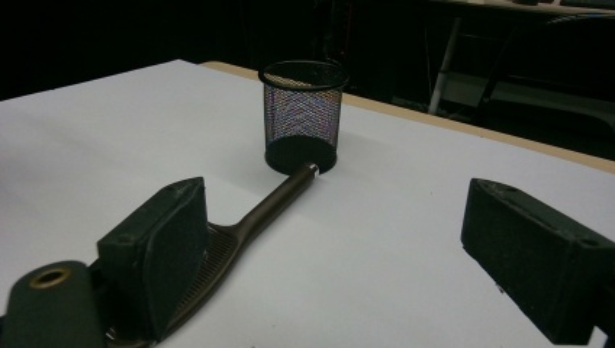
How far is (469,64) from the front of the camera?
1.797m

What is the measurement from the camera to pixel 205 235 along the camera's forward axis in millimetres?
87

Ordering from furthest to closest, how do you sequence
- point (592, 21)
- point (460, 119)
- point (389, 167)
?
point (460, 119) > point (592, 21) > point (389, 167)

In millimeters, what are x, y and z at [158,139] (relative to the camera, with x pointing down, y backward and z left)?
(-41, -386, 182)

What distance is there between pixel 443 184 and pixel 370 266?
0.144 meters

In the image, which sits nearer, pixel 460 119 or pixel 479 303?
pixel 479 303

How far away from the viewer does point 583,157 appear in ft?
1.428

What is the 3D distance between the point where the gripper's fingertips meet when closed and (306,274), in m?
0.137

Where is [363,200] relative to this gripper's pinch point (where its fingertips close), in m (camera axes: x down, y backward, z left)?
(0.020, -0.193, -0.046)

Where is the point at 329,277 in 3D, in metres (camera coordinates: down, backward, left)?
(0.076, -0.230, -0.017)

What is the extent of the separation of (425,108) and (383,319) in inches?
78.56

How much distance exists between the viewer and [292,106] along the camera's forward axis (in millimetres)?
290

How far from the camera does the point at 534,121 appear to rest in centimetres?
102.0

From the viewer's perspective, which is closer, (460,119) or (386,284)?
(386,284)

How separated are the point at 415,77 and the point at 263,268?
1930mm

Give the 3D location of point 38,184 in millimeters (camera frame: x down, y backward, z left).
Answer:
(11, -304, 260)

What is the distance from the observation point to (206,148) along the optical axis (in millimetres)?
374

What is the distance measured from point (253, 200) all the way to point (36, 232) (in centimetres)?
17.5

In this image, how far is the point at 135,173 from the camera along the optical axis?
0.327 m

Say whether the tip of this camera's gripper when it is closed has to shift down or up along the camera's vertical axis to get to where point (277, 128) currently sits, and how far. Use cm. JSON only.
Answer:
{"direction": "up", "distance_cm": 5.1}

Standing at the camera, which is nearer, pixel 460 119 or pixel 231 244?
pixel 231 244

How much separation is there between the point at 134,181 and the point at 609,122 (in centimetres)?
156.9

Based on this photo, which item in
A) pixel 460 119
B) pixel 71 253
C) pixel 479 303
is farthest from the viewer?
pixel 460 119

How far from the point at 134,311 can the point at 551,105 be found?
1.589m

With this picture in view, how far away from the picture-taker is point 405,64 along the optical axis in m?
1.911

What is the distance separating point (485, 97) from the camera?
36.59 inches

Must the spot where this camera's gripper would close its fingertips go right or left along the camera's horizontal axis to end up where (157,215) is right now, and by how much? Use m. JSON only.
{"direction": "left", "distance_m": 0.041}
